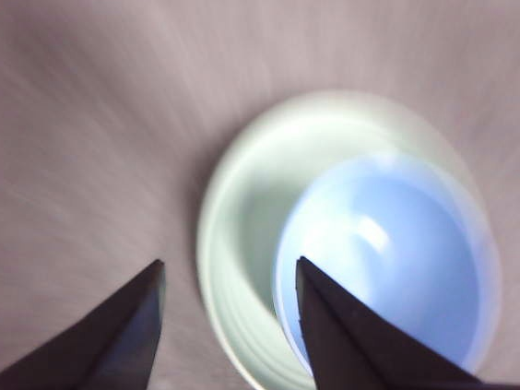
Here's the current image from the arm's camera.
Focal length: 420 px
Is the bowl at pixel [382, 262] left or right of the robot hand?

Right

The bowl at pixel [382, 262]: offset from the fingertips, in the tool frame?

Right by 10.3 centimetres, then down by 9.1 centimetres, then forward by 14.5 centimetres

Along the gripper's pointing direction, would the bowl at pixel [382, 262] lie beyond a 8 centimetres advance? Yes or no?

Yes

